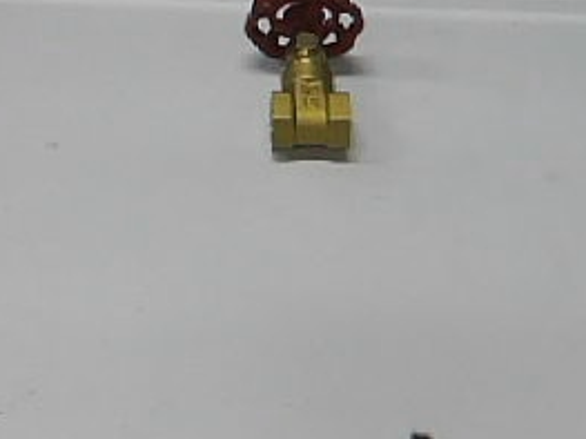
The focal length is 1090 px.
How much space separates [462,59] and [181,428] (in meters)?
0.239

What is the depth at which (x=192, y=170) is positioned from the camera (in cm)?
46.4

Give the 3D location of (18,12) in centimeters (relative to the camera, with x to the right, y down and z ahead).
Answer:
(-12.5, -9.5, 53.1)

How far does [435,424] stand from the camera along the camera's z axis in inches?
14.94

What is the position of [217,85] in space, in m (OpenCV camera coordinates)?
(-0.033, -0.060, 0.502)

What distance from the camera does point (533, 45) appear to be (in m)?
0.530

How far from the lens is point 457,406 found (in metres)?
0.385

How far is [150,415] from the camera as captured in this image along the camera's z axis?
38.1 centimetres

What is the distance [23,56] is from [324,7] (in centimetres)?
13.7

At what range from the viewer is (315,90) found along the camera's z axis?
0.466 metres

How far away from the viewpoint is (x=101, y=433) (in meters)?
0.375

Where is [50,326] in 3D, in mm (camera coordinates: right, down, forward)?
(-87, 39, 406)

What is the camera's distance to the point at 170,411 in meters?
0.381

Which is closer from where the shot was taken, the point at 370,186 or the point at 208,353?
the point at 208,353

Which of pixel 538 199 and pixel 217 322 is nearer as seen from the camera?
pixel 217 322

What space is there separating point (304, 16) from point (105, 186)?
0.375 feet

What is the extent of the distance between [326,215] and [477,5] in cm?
16.7

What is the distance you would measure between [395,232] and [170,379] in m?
0.112

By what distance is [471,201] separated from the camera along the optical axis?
45.6cm

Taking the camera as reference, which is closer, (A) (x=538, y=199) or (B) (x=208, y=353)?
(B) (x=208, y=353)

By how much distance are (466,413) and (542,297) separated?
0.065m
